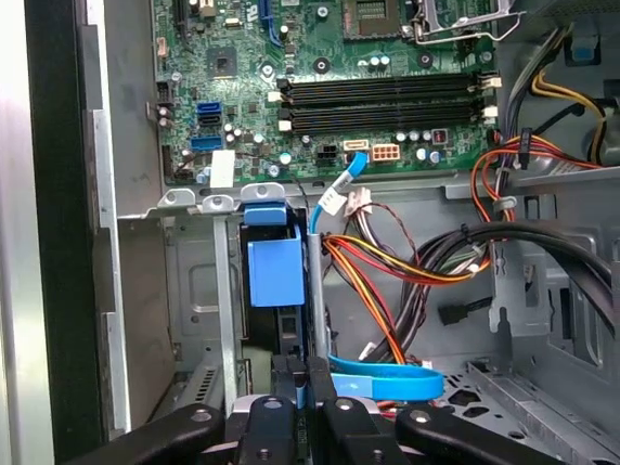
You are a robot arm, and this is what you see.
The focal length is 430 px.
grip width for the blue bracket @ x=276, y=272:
2.1 centimeters
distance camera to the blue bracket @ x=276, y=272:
16.9 centimeters
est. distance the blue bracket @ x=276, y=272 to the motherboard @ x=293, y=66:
19.0 centimeters
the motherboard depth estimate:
30.9 centimeters
